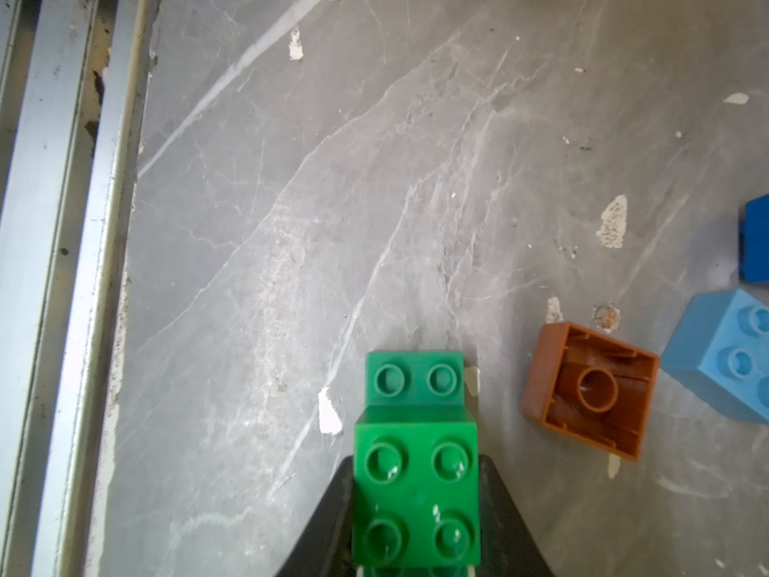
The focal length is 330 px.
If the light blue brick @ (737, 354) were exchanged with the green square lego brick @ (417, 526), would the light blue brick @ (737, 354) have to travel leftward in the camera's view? yes
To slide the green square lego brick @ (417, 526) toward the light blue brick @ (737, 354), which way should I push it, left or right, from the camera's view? right
